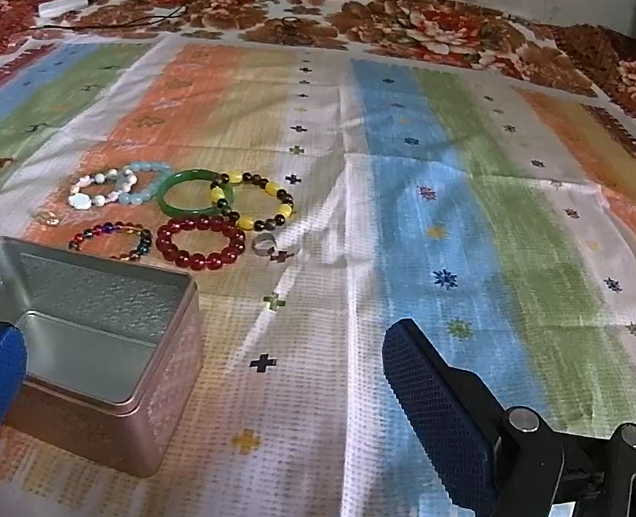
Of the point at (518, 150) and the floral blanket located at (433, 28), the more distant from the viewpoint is the floral blanket located at (433, 28).
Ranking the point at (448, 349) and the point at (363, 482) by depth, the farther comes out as the point at (448, 349).
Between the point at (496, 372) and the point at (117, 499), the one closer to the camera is the point at (117, 499).
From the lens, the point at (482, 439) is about 7.6 cm away.
